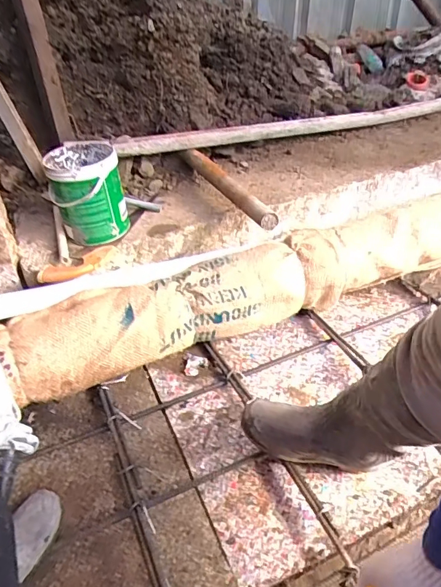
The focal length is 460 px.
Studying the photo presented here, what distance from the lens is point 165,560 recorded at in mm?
808

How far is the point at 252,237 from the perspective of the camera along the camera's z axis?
1274 mm

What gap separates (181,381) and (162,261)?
32.1cm

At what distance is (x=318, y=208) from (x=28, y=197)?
2.673ft

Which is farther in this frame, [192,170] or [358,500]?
[192,170]

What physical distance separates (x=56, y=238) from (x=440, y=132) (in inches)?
52.64

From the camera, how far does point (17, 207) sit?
125.4cm

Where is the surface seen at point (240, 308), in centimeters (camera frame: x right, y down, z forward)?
(4.6, 3.5, 106.0)

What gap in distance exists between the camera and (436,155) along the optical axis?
1.492 meters

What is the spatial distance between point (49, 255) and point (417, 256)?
97.3 centimetres

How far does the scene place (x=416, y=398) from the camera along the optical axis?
62.7 cm

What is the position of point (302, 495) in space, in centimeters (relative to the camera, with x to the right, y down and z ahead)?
(15.5, 38.5, 87.2)

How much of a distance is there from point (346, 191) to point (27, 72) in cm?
93.9

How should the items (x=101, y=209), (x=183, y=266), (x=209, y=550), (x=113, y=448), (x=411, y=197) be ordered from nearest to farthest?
(x=209, y=550), (x=113, y=448), (x=101, y=209), (x=183, y=266), (x=411, y=197)

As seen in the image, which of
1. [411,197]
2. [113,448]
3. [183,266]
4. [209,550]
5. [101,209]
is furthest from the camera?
[411,197]

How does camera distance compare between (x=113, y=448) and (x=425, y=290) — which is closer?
(x=113, y=448)

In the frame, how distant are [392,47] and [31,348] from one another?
1.788m

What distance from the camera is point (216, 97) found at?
145.2cm

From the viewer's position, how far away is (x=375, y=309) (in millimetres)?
1255

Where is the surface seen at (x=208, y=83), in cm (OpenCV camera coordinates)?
(-3.7, -65.3, 142.3)

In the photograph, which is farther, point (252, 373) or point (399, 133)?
point (399, 133)

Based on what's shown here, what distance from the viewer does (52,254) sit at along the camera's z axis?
3.604 feet

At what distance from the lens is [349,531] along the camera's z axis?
0.836 m
